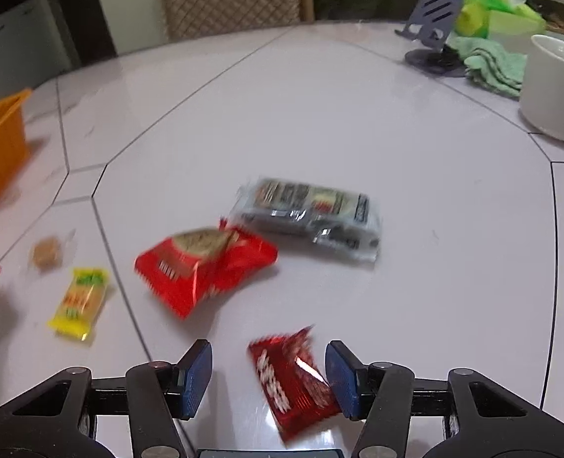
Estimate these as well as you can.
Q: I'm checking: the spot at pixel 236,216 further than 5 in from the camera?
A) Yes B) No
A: A
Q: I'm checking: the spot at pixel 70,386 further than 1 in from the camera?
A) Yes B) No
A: A
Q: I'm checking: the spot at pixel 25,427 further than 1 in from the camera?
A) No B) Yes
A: B
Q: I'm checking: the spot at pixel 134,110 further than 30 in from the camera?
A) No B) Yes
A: A
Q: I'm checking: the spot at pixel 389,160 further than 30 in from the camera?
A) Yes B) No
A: B
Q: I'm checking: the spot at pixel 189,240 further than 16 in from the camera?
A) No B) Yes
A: A
